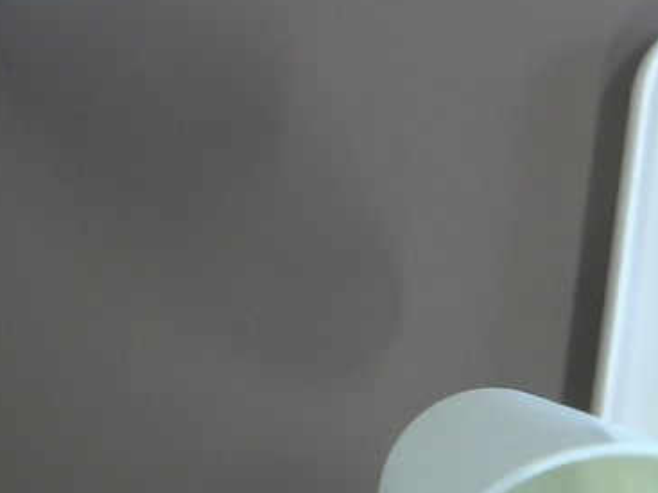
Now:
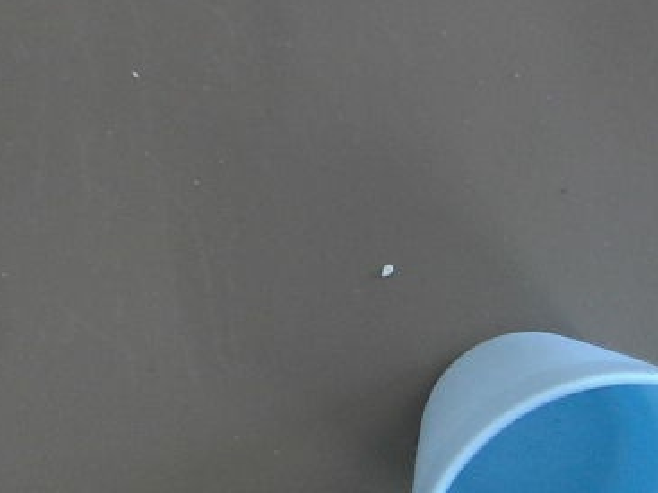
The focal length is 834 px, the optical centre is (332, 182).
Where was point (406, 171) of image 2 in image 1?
out of view
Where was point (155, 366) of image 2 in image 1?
out of view
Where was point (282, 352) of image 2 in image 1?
out of view
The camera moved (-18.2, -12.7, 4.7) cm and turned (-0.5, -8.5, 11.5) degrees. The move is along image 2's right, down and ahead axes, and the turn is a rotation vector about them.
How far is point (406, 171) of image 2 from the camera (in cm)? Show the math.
Match in image 1: out of view, so can't triangulate
Estimated depth: about 22.2 cm
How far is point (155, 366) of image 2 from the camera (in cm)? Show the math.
Match in image 1: out of view, so can't triangulate
Estimated depth: about 22.2 cm
